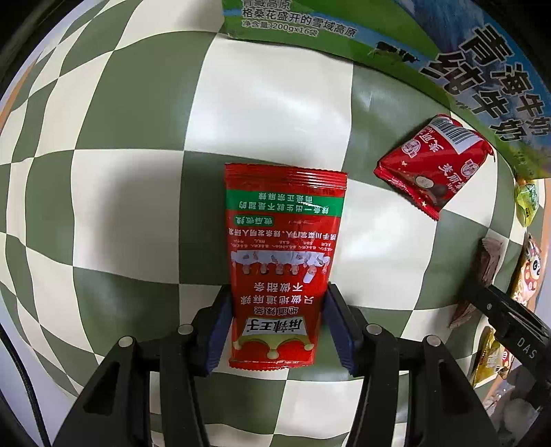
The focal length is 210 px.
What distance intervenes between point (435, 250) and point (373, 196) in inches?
2.71

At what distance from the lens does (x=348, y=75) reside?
98mm

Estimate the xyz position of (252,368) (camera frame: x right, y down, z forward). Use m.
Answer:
(-0.015, 0.081, 0.105)

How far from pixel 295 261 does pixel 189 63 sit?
13.0 centimetres

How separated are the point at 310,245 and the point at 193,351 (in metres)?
0.066

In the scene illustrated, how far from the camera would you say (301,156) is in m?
0.107

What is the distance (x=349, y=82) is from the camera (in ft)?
0.325

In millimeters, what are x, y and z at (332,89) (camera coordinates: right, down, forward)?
(31, -82, 100)

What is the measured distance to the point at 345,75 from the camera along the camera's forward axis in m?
0.098

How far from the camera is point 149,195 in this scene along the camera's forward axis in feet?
0.336

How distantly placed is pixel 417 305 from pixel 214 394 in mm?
181

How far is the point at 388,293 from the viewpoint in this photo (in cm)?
12.7

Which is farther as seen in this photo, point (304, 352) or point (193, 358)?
point (304, 352)

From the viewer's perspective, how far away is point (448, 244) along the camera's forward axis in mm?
122

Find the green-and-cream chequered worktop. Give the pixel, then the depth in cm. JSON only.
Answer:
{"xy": [131, 206], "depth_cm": 10.3}

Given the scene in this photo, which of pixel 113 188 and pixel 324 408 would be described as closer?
pixel 113 188

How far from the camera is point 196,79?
0.092 meters

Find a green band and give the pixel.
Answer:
(285, 203)

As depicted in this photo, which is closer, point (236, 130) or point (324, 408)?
point (236, 130)
